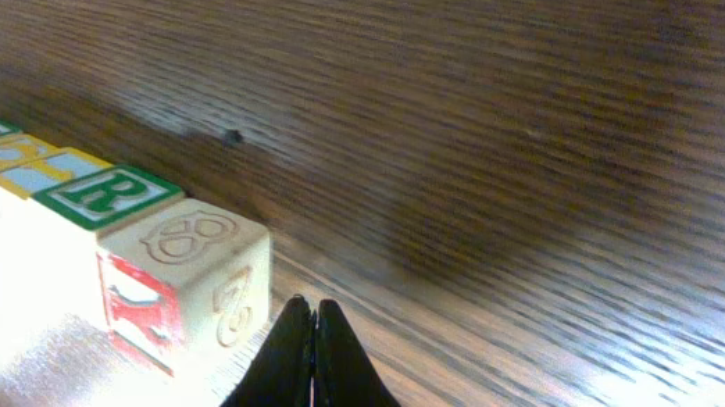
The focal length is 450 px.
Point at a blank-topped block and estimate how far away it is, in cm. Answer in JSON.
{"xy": [185, 268], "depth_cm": 9.7}
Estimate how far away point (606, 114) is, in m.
0.067
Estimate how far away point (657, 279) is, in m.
0.069
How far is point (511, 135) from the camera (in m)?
0.075
